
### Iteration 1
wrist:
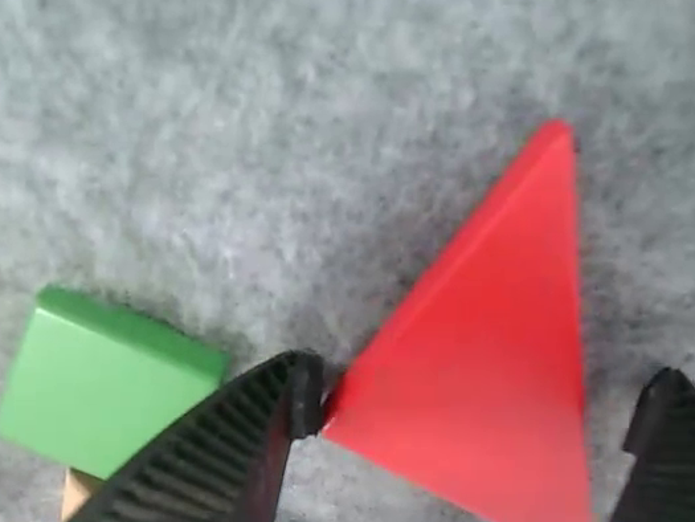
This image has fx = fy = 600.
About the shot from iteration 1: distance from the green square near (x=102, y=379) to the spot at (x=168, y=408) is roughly 1.3 centimetres
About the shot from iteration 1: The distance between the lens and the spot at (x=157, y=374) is 11.2 centimetres.

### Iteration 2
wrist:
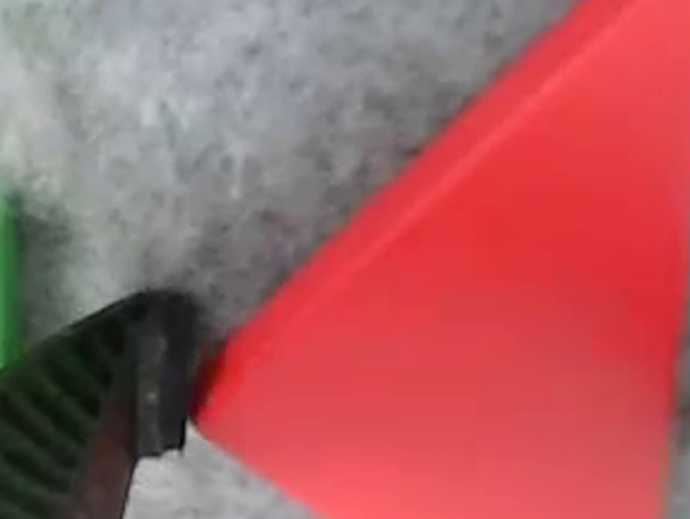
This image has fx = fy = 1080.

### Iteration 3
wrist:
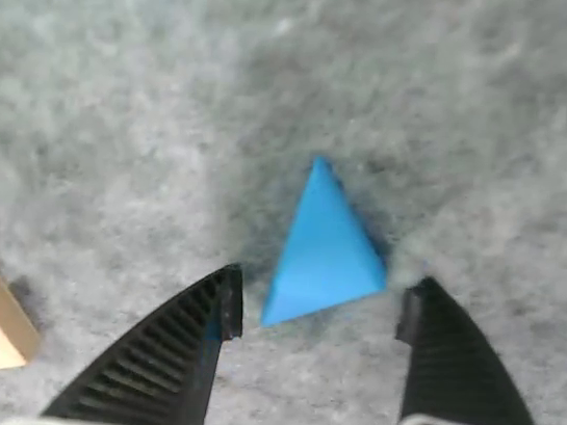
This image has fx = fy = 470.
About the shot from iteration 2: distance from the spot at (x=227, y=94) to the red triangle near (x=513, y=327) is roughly 3.7 centimetres
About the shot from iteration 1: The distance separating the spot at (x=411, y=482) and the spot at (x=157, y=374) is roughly 5.7 centimetres.
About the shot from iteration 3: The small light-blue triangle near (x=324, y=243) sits 10.5 centimetres from the camera.
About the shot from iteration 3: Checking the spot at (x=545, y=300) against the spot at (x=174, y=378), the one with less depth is the spot at (x=174, y=378).
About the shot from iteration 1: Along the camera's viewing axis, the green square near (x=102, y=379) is 11.3 centimetres out.
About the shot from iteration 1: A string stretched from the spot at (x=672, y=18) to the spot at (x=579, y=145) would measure 2.2 centimetres.
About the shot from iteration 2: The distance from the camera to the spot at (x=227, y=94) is 10.2 centimetres.
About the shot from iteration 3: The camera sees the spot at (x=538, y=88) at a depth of 8.9 centimetres.
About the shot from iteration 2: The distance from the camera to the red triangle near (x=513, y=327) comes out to 11.2 centimetres.
